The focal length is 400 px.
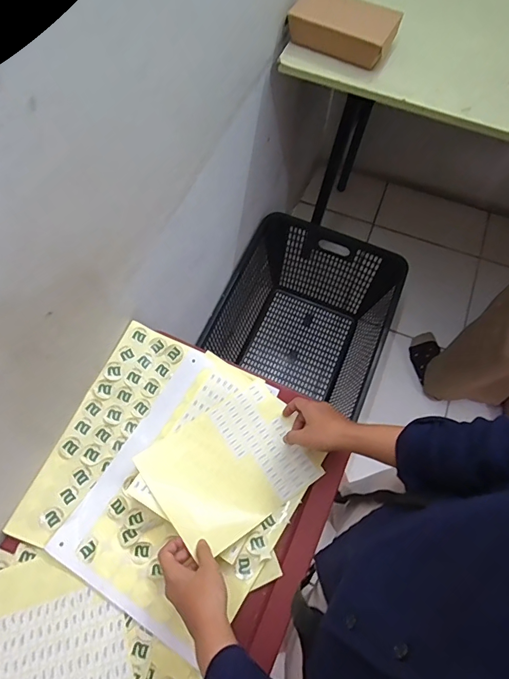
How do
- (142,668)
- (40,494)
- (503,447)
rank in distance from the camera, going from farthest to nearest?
(40,494), (142,668), (503,447)

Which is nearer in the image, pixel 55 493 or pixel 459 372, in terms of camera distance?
pixel 55 493

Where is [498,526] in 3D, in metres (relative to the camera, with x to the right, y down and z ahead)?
(0.150, 0.114, 0.246)

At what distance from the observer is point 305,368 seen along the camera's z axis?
4.599 ft

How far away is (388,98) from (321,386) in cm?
86.2

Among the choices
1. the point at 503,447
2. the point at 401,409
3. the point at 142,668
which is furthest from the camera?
the point at 401,409

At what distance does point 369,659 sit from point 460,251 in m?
1.693

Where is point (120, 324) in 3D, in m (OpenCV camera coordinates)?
(-0.201, -0.023, 0.610)

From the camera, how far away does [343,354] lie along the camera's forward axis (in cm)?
140.3

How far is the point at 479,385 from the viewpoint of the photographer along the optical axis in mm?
1107

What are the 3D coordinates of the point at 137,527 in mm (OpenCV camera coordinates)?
(-157, 252, 544)

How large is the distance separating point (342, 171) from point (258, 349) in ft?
2.627

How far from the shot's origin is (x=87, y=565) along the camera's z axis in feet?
1.716

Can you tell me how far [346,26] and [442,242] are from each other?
3.715 ft

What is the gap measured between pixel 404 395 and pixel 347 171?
35.41 inches

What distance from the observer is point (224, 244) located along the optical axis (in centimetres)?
95.9

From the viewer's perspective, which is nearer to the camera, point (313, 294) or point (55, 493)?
point (55, 493)

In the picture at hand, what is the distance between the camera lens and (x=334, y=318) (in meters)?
1.461

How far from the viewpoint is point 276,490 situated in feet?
1.857

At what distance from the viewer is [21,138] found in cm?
33.2

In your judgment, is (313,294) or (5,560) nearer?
(5,560)

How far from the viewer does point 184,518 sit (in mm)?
525

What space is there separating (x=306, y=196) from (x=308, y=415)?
130.1 centimetres
